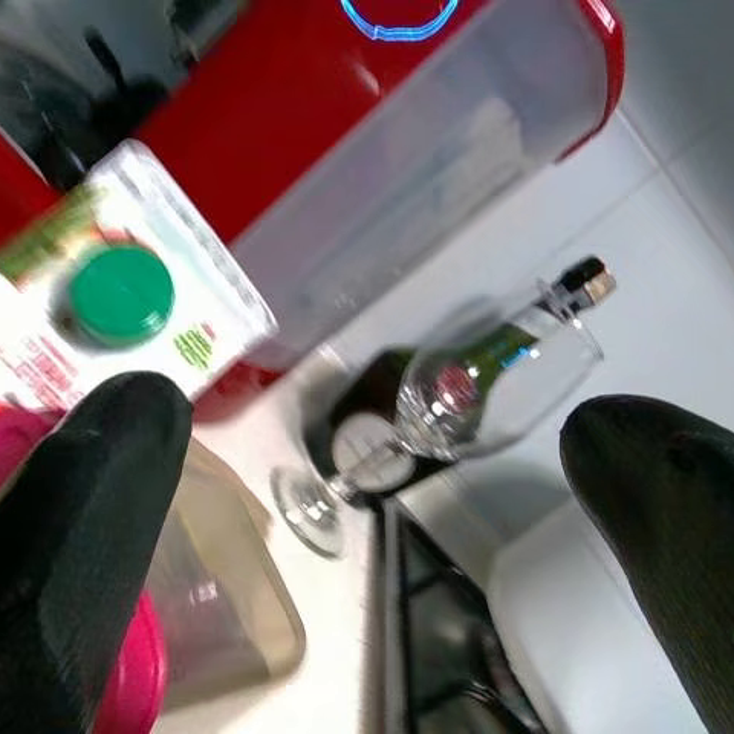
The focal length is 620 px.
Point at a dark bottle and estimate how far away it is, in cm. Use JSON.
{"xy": [358, 436], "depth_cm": 42.2}
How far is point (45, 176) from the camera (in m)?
0.30
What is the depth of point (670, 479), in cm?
7.7
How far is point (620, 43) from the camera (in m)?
0.26
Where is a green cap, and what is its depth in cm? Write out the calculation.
Pixel: (123, 295)
Opposite edges: (68, 295), (173, 295)
Apparent size = 173 - 68 = 105 px
Actual size ≈ 2.7 cm
Distance = focal length × actual size / apparent size = 620 × 2.7 / 105 = 15.9 cm
